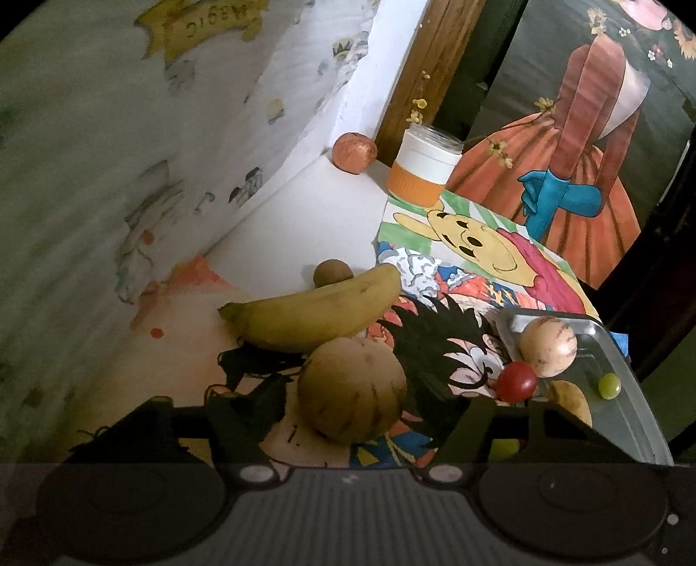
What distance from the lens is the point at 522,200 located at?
0.69 metres

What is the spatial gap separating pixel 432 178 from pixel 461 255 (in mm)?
115

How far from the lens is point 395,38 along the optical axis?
0.36 metres

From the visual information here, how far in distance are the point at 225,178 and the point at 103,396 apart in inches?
5.22

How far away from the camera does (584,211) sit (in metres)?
0.65

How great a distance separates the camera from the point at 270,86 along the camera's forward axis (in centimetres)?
16.3

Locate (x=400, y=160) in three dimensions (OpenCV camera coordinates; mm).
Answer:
(66, -189, 400)

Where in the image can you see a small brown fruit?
(333,272)

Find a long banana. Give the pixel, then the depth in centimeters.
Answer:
(313,314), 17.6 centimeters

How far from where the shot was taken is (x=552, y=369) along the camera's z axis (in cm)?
22.0

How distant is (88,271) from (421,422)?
0.18 metres

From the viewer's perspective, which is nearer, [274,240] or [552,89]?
[274,240]

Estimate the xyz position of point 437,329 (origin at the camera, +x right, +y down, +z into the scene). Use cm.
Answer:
(6.8, 2.2, 24.8)

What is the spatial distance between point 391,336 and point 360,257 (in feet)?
0.30

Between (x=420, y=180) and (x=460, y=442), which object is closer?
(x=460, y=442)

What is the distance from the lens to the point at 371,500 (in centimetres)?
5.3

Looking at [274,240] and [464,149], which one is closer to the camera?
[274,240]

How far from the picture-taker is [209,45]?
0.248 feet

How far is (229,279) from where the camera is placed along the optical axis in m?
0.21

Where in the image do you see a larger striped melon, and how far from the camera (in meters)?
[353,390], 0.125 meters
